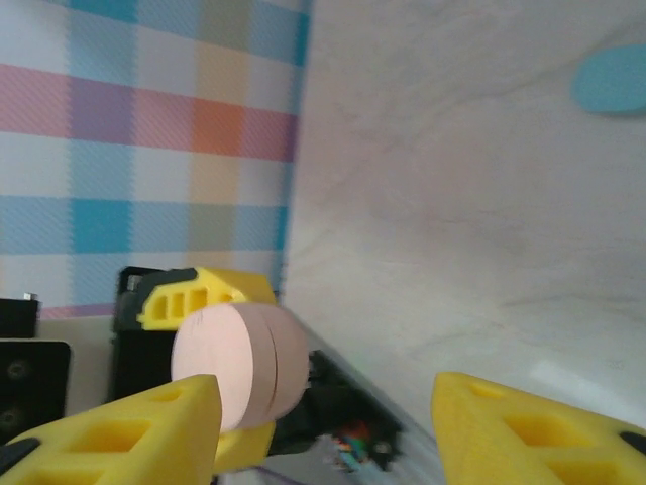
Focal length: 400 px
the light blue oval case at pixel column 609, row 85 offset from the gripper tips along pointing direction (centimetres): 21
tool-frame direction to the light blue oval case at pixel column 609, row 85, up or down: up
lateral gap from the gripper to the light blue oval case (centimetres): 19 right
